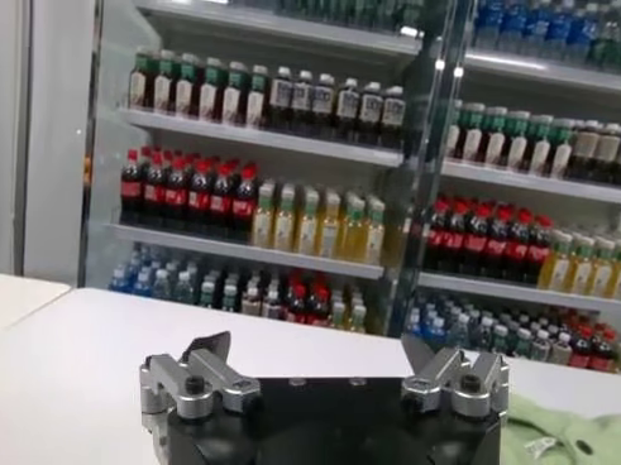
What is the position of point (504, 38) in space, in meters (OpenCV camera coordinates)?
(0.619, -0.621, 1.365)

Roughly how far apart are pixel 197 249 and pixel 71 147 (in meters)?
0.992

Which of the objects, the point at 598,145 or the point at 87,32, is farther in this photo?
the point at 87,32

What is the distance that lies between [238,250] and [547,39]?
1204 millimetres

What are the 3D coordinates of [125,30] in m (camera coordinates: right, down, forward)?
(-0.615, -0.669, 1.364)

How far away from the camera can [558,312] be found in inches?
62.31

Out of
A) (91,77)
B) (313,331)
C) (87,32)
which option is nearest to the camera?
(313,331)

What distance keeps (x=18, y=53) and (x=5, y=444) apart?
80.20 inches

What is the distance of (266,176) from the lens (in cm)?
161.0

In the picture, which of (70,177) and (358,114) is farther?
(70,177)

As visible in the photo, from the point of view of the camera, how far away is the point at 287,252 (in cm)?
135.2

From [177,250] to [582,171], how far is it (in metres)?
1.428

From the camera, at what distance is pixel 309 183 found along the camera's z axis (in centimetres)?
162.8

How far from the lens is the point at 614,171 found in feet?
4.601

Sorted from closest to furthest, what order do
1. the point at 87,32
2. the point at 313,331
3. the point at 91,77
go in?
the point at 313,331 < the point at 91,77 < the point at 87,32

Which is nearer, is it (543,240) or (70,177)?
(543,240)

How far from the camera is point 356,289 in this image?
1.543 metres

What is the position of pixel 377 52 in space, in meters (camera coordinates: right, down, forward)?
(0.215, -0.581, 1.363)

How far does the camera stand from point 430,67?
3.997 ft

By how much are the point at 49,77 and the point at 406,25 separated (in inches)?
59.66

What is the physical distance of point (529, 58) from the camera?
53.78 inches

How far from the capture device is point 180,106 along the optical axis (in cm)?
128.7

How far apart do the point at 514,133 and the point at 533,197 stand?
0.428m
